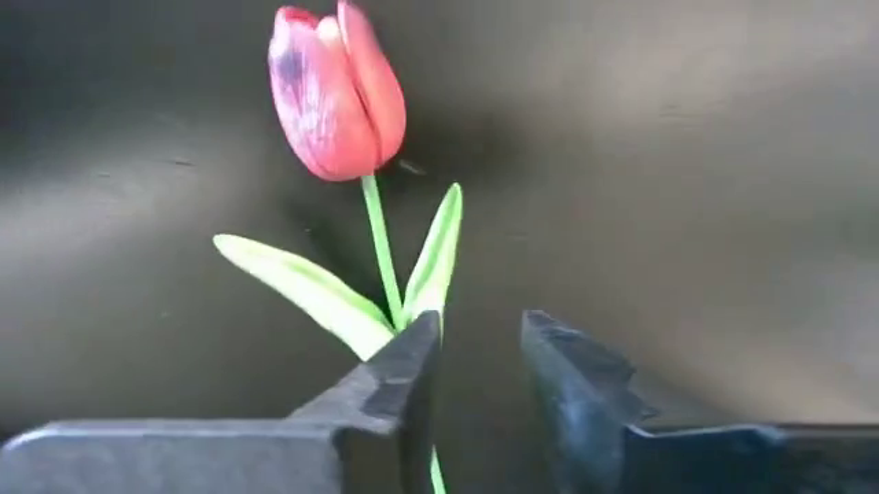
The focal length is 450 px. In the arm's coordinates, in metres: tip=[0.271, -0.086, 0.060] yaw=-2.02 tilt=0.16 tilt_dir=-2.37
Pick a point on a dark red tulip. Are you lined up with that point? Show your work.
Dark red tulip: pixel (337, 89)
Where the gripper would land: (447, 241)
Error right in the picture: about -0.033 m
Error up in the picture: about 0.054 m
Picture right, in the arm's axes = (cos(yaw), sin(yaw)) = (cos(-2.02), sin(-2.02)) = (-0.434, -0.901)
Picture up, in the arm's axes = (-sin(yaw), cos(yaw)) = (0.901, -0.434)
Move = error right * picture right + error up * picture up = -0.033 * (-0.434, -0.901) + 0.054 * (0.901, -0.434) = (0.063, 0.006) m
New position = tip + move = (0.271, -0.086) + (0.063, 0.006) = (0.334, -0.080) m
Length of the move = sqrt(0.063^2 + 0.006^2) = 0.063 m
Lined up (within 0.02 m)? 0.063 >= 0.02, so no
